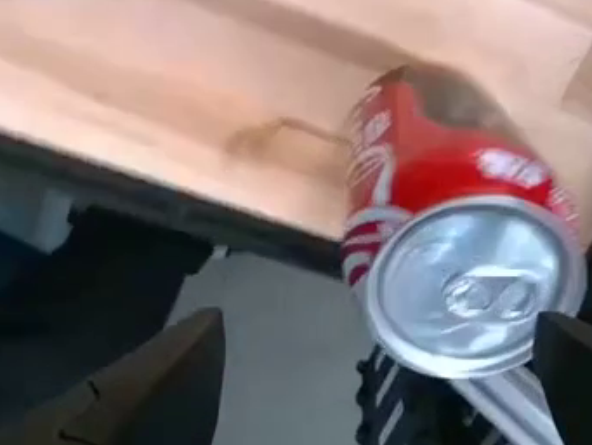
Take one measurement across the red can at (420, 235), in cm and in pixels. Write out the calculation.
Physical size: about 6.0 cm
Opposite edges: (343, 275), (549, 169)
Size in the image = sqrt((549 - 343)^2 + (275 - 169)^2) = 232 px
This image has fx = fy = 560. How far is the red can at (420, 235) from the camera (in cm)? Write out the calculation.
Depth = focal length * physical size / size in the image = 560 * 6.0 / 232 = 14.5 cm
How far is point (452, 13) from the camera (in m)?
0.228
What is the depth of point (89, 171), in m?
0.264
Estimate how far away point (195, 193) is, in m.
0.269
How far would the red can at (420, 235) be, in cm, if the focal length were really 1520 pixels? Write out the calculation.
Depth = focal length * physical size / size in the image = 1520 * 6.0 / 232 = 39.3 cm
